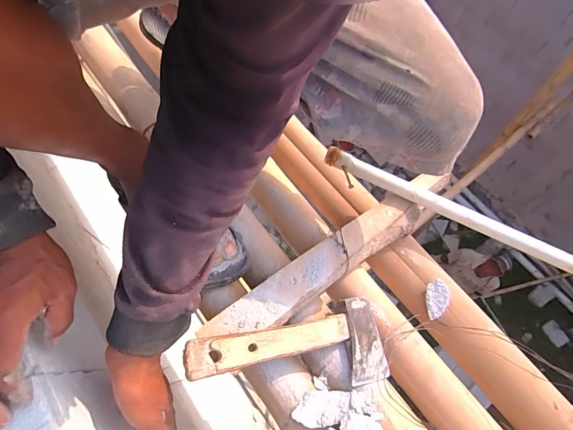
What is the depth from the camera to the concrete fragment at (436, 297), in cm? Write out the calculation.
Edges: (435, 279), (440, 317)
Actual size across the view ≈ 5.1 cm
Size in pixels = √((440 − 435)² + (317 − 279)²) = 38 px
Focal length ≈ 350 px
Depth = focal length × actual size / size in pixels = 350 × 5.1 / 38 = 47.0 cm
